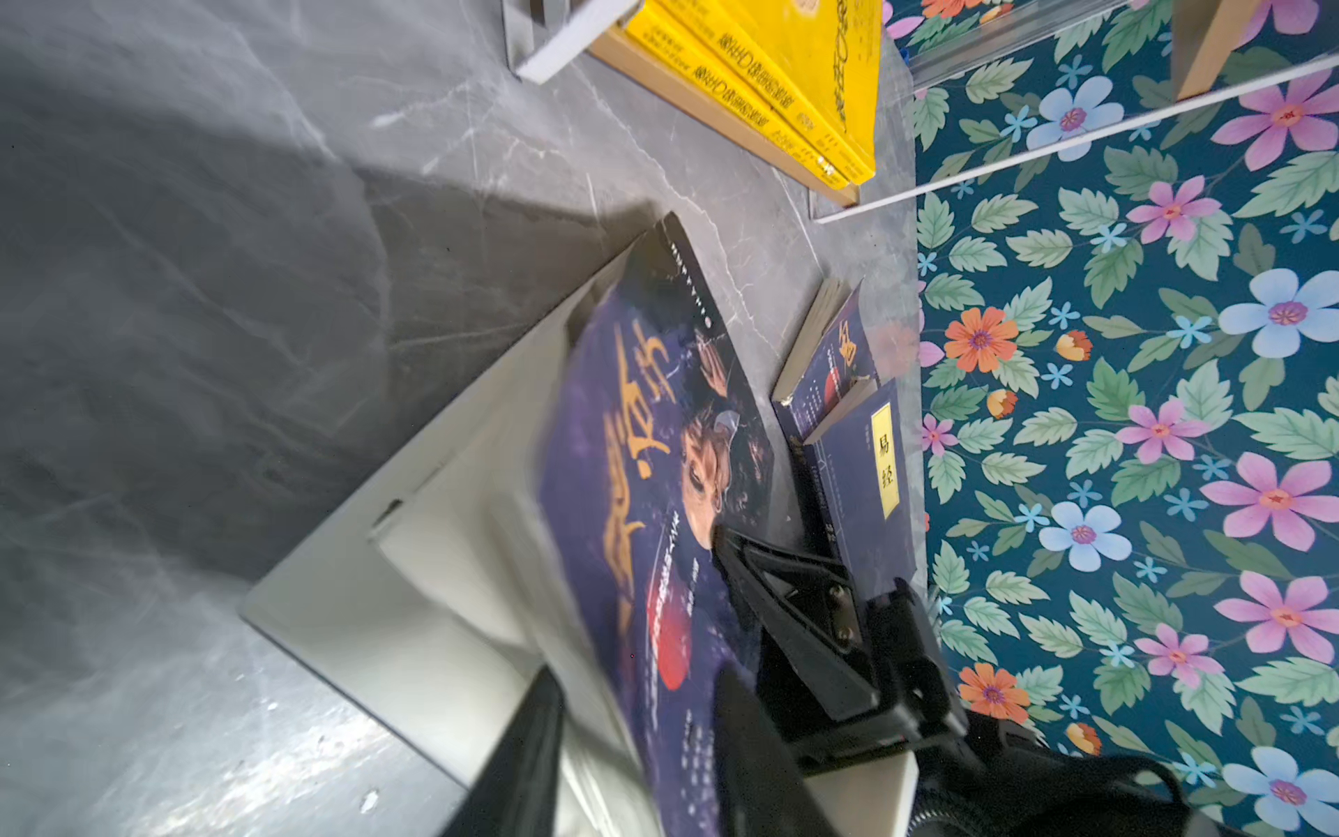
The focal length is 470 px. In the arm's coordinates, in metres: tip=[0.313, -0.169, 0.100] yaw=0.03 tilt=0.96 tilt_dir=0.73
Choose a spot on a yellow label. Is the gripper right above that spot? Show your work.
Yellow label: pixel (881, 423)
Going straight down, the gripper lands at: (435, 609)
Offset right in the image ≈ 0.355 m
Offset up in the image ≈ 0.078 m
Image right, in the arm's axes = (cos(yaw), sin(yaw)) = (cos(0.03), sin(0.03)) = (1.000, 0.030)
Image up, in the arm's axes = (-sin(yaw), cos(yaw)) = (-0.030, 1.000)
Move = offset right × image right + offset up × image up = 0.355 × (1.000, 0.030) + 0.078 × (-0.030, 1.000) = (0.353, 0.089) m
Target = tip + move = (0.313, -0.169) + (0.353, 0.089) = (0.666, -0.080) m
Length of the move = √(0.353² + 0.089²) = 0.364 m
Lined up (within 0.02 m)? 0.364 ≥ 0.02, so no
